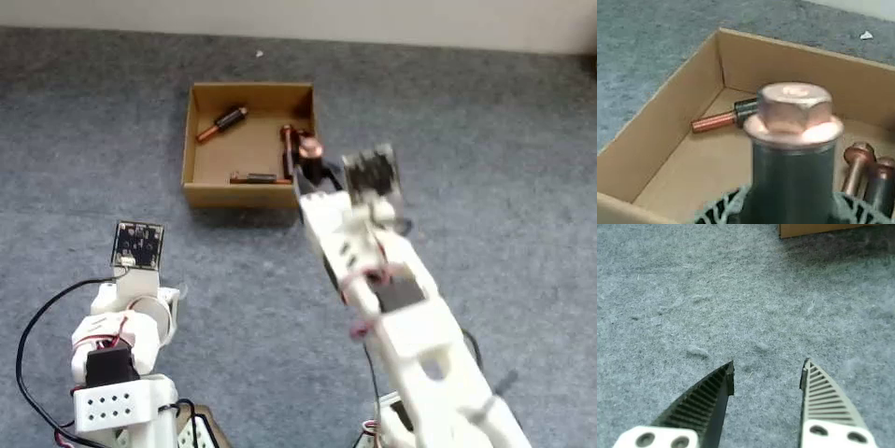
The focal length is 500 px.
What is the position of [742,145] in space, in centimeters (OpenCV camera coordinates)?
(-0.2, 2.2, 33.3)

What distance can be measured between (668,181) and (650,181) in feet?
0.04

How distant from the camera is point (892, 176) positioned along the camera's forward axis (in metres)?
0.28

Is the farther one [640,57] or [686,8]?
[686,8]

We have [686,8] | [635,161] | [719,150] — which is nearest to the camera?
[635,161]

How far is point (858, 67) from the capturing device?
0.31 meters

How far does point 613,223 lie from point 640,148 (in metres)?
0.06

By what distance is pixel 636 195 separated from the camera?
0.31m

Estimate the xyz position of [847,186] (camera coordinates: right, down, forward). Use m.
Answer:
(0.058, 0.043, 0.283)

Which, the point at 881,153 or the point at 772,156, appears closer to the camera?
the point at 772,156

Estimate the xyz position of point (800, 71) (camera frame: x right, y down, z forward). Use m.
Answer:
(0.036, -0.027, 0.335)

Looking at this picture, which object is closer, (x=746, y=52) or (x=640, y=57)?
(x=746, y=52)

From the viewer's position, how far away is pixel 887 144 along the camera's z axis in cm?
32.1

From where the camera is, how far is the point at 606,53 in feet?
1.41

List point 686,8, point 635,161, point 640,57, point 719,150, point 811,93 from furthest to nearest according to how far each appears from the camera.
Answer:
point 686,8 > point 640,57 > point 719,150 > point 635,161 > point 811,93

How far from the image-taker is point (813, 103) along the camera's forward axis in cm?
9.6

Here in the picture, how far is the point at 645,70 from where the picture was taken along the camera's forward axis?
0.41 meters

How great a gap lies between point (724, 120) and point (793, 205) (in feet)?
0.78

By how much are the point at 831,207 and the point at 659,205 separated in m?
0.21

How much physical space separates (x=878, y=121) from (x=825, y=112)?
0.24 m

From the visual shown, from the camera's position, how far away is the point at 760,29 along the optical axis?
17.14 inches

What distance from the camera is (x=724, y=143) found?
0.34 meters
